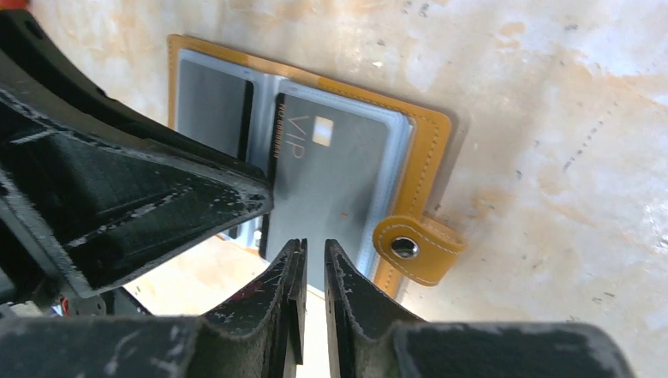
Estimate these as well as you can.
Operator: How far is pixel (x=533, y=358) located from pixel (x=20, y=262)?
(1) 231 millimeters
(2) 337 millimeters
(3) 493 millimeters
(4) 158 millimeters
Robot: 4
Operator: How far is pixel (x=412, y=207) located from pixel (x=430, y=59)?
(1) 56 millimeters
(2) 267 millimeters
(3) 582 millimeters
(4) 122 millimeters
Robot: 1
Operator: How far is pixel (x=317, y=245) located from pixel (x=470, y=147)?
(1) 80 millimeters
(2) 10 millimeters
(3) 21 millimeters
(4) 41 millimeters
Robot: 1
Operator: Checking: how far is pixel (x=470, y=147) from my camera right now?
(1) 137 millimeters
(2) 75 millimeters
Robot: 1
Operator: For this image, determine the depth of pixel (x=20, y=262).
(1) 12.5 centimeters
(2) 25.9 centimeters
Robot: 1
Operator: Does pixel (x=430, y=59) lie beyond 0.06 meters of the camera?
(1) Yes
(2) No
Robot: 1
